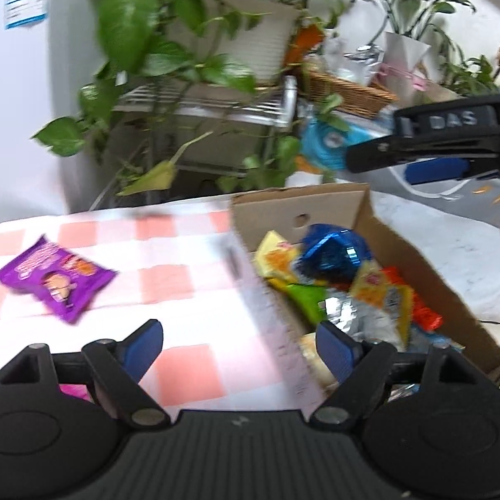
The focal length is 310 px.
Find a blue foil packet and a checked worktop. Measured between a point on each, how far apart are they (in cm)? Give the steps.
Blue foil packet: pixel (332, 251), depth ≈ 31.1 cm
Checked worktop: pixel (177, 364), depth ≈ 25.9 cm
Gap in the image plane ≈ 17.9 cm
Depth gap = 31.1 - 25.9 = 5.2 cm
Straight-line distance = √(gap in the image plane² + depth gap²) = √(17.9² + 5.2²) = 18.6 cm
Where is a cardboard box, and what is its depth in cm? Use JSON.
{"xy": [445, 292], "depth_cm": 28.6}
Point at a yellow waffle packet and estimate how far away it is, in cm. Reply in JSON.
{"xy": [277, 259], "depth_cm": 31.9}
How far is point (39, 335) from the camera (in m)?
0.251
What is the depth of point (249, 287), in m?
0.296
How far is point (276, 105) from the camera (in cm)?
41.0
